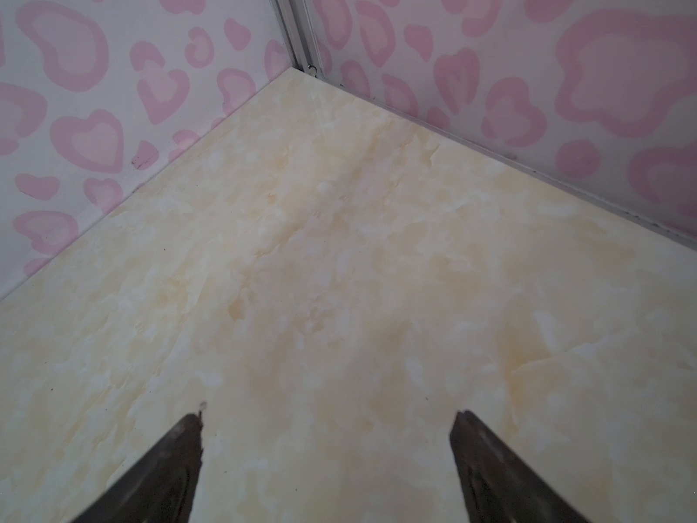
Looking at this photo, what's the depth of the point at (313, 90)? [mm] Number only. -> 368
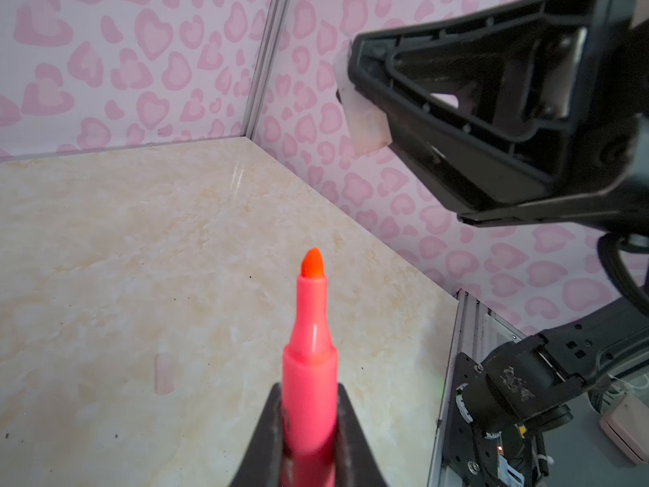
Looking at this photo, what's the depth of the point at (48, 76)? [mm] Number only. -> 396
